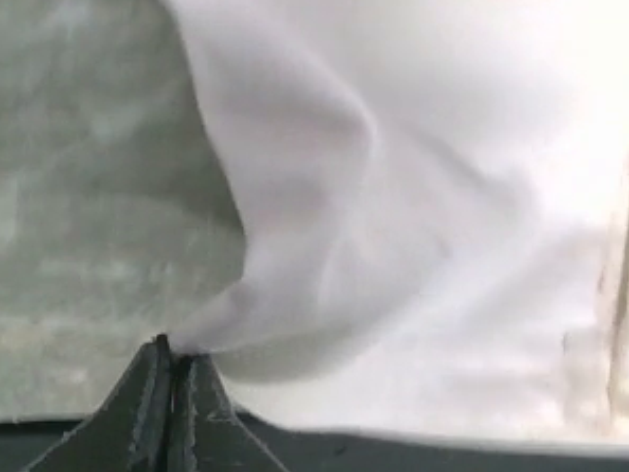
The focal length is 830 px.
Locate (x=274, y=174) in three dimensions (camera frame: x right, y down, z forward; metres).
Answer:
(-0.009, -0.013, 0.174)

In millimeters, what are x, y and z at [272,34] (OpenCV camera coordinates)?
(-8, -37, 156)

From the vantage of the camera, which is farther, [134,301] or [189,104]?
[134,301]

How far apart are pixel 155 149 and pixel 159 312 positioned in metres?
0.05

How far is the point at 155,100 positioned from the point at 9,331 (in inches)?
2.78

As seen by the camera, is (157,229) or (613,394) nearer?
(157,229)

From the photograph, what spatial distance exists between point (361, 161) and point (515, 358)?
0.07m

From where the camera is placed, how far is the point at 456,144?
0.18 m

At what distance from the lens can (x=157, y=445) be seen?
0.10 meters

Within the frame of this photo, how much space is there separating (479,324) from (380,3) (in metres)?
0.09

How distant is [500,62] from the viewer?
171 mm

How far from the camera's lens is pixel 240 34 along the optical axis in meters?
0.15

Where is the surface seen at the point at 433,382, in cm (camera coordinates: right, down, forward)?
(2.9, 3.7, 21.2)

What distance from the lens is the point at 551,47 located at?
172 mm

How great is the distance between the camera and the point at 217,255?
0.19 metres

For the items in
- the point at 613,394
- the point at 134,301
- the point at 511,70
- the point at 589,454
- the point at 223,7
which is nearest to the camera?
the point at 223,7

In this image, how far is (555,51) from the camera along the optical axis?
17.3cm

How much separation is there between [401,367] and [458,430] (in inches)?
1.13

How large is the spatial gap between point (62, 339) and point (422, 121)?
0.10 m

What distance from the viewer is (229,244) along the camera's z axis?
19.0 cm

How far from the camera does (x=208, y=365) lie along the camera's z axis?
0.13m

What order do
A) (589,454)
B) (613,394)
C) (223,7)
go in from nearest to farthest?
(223,7) < (613,394) < (589,454)
